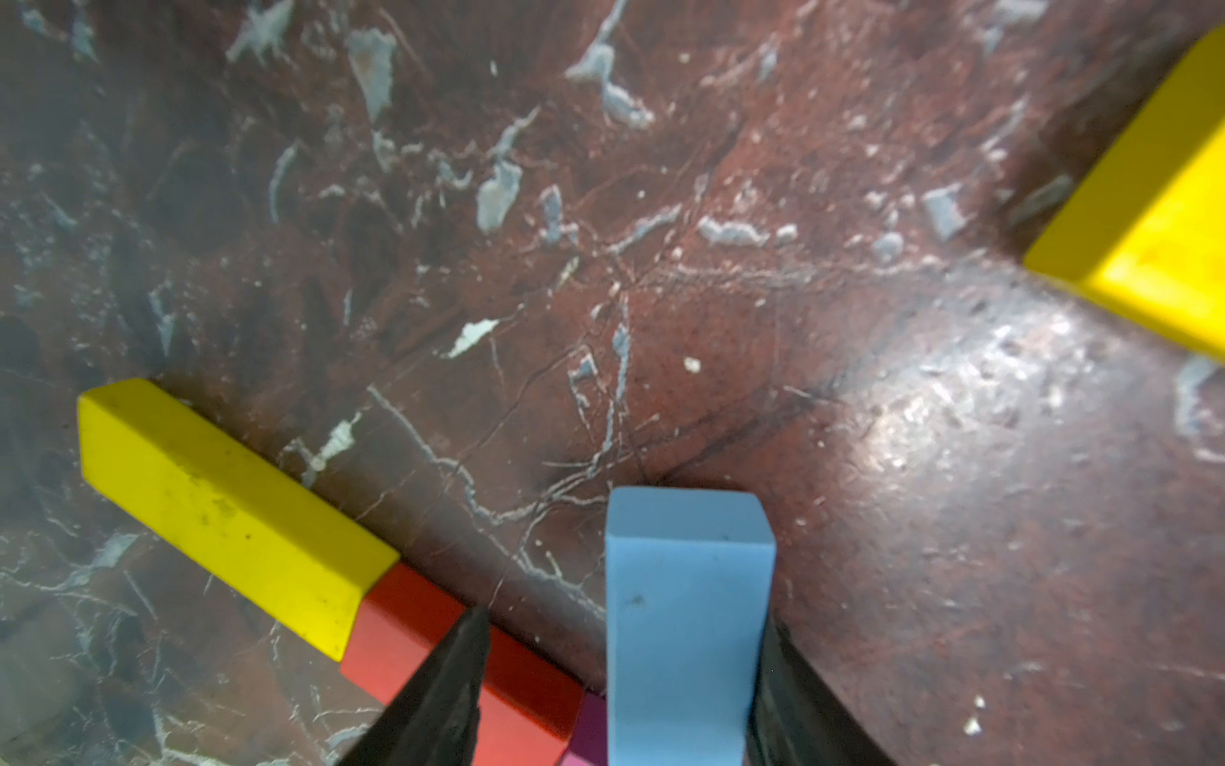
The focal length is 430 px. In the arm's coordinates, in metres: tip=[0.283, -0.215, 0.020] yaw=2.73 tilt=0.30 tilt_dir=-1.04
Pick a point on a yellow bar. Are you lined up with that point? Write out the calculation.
Yellow bar: pixel (227, 509)
Going straight down, the gripper lands at: (612, 623)
Offset right in the image ≈ -0.099 m
Offset up in the image ≈ 0.016 m
Image right, in the arm's axes = (cos(yaw), sin(yaw)) = (cos(2.73), sin(2.73)) = (-0.916, 0.400)
Image up, in the arm's axes = (-sin(yaw), cos(yaw)) = (-0.400, -0.916)
Move = offset right · image right + offset up · image up = -0.099 · (-0.916, 0.400) + 0.016 · (-0.400, -0.916) = (0.084, -0.054) m
Target = tip + move = (0.283, -0.215) + (0.084, -0.054) = (0.367, -0.269) m
Distance to move = √(0.084² + (-0.054)²) = 0.100 m
Lined up (within 0.02 m)? 0.100 ≥ 0.02, so no
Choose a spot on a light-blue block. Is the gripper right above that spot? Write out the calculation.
Light-blue block: pixel (691, 540)
Going straight down, the gripper lands at: (612, 623)
Offset right in the image ≈ 0.016 m
Offset up in the image ≈ 0.030 m
Image right, in the arm's axes = (cos(yaw), sin(yaw)) = (cos(2.73), sin(2.73)) = (-0.916, 0.400)
Image up, in the arm's axes = (-sin(yaw), cos(yaw)) = (-0.400, -0.916)
Move = offset right · image right + offset up · image up = 0.016 · (-0.916, 0.400) + 0.030 · (-0.400, -0.916) = (-0.027, -0.021) m
Target = tip + move = (0.283, -0.215) + (-0.027, -0.021) = (0.256, -0.236) m
Distance to move = √((-0.027)² + (-0.021)²) = 0.034 m
Lined up (within 0.02 m)? 0.034 ≥ 0.02, so no
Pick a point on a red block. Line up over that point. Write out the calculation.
Red block: pixel (406, 613)
Going straight down, the gripper lands at: (612, 623)
Offset right in the image ≈ -0.052 m
Offset up in the image ≈ -0.008 m (measured in the arm's xy plane; from this camera angle, the point appears above the landing spot)
Image right, in the arm's axes = (cos(yaw), sin(yaw)) = (cos(2.73), sin(2.73)) = (-0.916, 0.400)
Image up, in the arm's axes = (-sin(yaw), cos(yaw)) = (-0.400, -0.916)
Move = offset right · image right + offset up · image up = -0.052 · (-0.916, 0.400) + (-0.008) · (-0.400, -0.916) = (0.051, -0.013) m
Target = tip + move = (0.283, -0.215) + (0.051, -0.013) = (0.334, -0.228) m
Distance to move = √(0.051² + (-0.013)²) = 0.053 m
Lined up already (within 0.02 m)? 0.053 ≥ 0.02, so no
